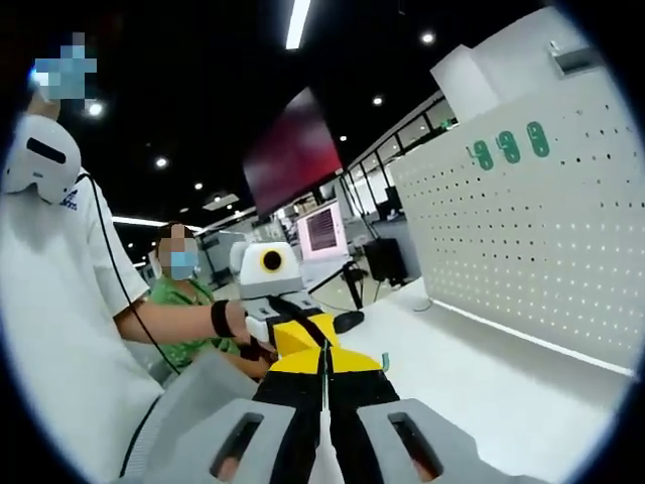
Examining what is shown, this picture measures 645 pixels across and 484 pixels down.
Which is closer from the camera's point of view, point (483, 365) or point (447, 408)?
point (447, 408)

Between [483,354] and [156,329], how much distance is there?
0.584 meters

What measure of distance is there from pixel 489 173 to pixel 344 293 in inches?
112.17

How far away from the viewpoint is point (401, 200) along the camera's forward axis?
19.43 inches

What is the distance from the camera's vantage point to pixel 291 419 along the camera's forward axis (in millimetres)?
48

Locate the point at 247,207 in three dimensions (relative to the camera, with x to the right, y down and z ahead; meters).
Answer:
(-2.207, -1.195, 5.627)

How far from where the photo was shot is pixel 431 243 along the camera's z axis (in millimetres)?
442

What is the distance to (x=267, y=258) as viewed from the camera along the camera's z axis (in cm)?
24.0

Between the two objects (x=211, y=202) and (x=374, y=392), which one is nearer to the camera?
(x=374, y=392)

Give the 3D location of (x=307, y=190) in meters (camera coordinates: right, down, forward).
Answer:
(-0.067, -0.221, 0.767)

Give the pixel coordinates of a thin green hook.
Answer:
(384, 360)

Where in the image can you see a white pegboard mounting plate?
[524, 252]

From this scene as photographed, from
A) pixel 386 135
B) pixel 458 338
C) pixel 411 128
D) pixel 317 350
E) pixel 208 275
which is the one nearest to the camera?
pixel 317 350

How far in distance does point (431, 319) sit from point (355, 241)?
4.695m

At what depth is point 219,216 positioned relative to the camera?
531.8cm

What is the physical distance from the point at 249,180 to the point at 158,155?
9.428 ft

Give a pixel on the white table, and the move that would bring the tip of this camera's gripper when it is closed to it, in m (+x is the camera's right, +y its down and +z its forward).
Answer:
[484,373], offset (0.238, 0.140, 0.096)

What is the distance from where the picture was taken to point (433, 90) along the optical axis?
2.505m

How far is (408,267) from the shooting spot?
2507 millimetres

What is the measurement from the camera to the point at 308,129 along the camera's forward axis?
654mm
